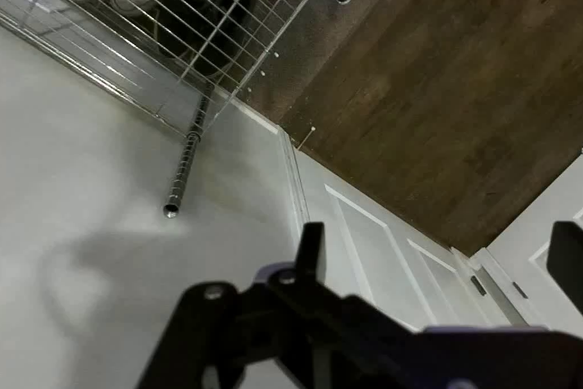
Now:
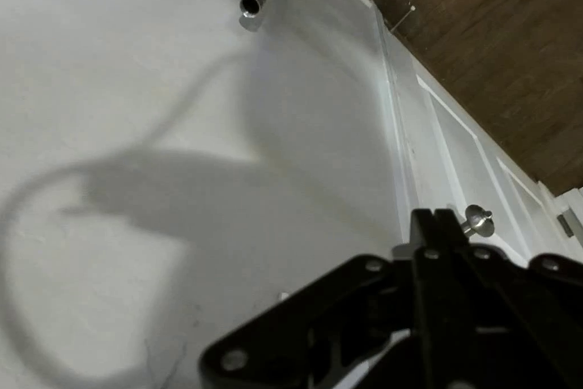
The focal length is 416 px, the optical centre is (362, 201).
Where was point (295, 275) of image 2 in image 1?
out of view
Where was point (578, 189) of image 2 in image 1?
[486, 247]
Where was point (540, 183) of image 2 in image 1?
[452, 249]
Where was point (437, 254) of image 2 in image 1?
on the gripper
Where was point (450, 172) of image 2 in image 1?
[359, 276]
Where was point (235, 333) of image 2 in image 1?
on the gripper
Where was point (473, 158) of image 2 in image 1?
[383, 250]
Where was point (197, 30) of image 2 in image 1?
[133, 239]
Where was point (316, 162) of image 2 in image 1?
hidden
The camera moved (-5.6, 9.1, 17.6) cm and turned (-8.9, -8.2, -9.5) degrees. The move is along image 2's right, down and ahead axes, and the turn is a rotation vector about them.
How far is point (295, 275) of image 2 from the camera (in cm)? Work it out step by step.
Same point in image 1: out of view, so can't triangulate
Depth ≈ 30.4 cm
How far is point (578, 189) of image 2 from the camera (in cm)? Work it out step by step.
Same point in image 1: (486, 247)
Lens distortion: small
Corrected for the turn = (486, 247) rotated by (8.9, 8.2, 9.5) degrees = (548, 209)
Disparity in x = 548 - 578 = -30 px
Pixels from centre = 548 - 362 = 186 px
Depth = (focal length * move right - pixels from centre * move ahead) / disparity = (416 * (-5.6) - 186 * 17.6) / (-30) = (-2329.6 - 3273.6) / (-30) = -5603.2 / (-30) = 186.8 cm
